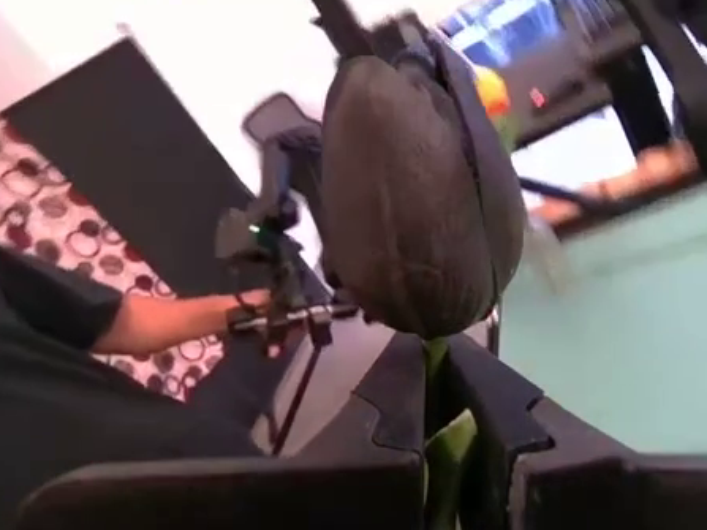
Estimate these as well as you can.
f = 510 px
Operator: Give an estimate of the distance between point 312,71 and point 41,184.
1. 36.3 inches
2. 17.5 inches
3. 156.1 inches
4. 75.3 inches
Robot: 4
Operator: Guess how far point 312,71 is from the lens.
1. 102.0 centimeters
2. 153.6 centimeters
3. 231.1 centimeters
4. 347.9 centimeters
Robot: 4
